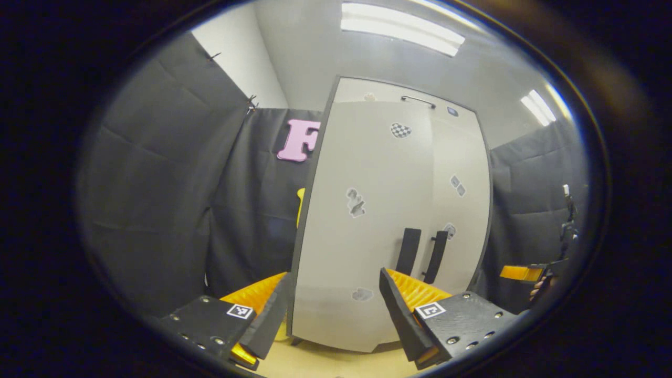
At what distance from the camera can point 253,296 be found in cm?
7.9
